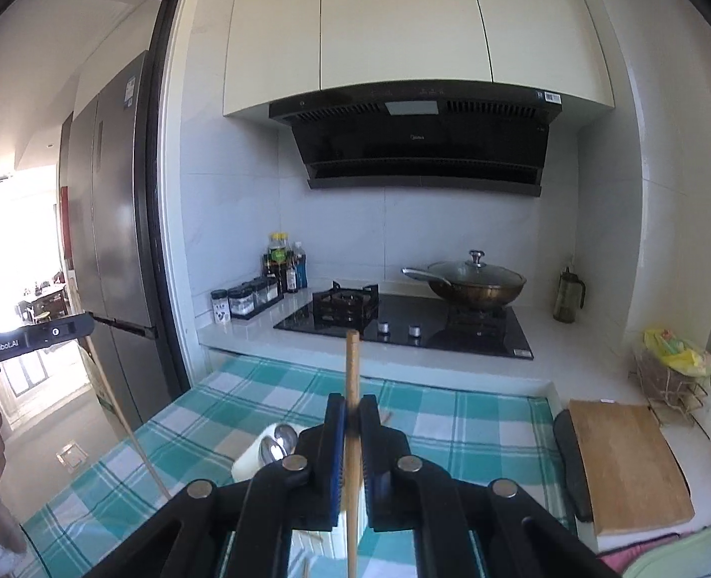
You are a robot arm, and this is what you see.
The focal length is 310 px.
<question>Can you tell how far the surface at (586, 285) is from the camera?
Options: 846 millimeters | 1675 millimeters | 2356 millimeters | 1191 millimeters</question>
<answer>846 millimeters</answer>
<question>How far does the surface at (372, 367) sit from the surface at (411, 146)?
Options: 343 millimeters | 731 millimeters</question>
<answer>731 millimeters</answer>
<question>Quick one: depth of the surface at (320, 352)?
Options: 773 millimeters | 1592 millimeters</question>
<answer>773 millimeters</answer>
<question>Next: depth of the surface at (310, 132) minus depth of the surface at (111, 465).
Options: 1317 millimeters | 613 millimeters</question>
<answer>613 millimeters</answer>
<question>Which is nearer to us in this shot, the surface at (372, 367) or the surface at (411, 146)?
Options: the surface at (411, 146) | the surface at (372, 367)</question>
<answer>the surface at (372, 367)</answer>
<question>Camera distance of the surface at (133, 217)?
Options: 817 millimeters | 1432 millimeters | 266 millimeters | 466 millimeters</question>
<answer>817 millimeters</answer>
